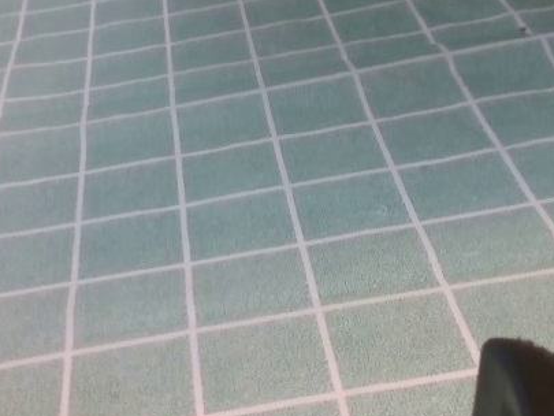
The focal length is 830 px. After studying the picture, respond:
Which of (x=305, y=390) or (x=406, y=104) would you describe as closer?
(x=305, y=390)

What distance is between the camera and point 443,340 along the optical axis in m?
0.292

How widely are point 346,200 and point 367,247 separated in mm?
31

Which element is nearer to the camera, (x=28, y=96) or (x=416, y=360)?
(x=416, y=360)

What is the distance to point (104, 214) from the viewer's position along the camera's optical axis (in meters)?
0.366

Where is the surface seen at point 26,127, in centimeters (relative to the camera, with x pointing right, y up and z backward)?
(-13.1, 4.2, -42.8)

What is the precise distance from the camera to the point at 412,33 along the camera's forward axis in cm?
45.8

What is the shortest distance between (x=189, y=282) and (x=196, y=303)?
12 mm

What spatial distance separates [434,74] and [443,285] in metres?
0.148

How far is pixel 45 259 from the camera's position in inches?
13.62

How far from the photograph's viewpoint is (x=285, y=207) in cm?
35.6

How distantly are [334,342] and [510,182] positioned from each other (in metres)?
0.112

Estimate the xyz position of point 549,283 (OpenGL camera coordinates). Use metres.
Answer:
(0.098, -0.028, -0.307)

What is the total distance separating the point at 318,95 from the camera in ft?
1.381

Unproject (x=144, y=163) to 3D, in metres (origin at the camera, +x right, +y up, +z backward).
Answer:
(-0.063, 0.021, -0.392)

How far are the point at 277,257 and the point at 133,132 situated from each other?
0.407 feet

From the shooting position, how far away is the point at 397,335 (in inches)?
11.62

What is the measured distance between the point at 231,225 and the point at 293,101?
0.313 ft

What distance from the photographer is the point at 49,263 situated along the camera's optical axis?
34.4 centimetres

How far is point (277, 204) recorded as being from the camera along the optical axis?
358 mm
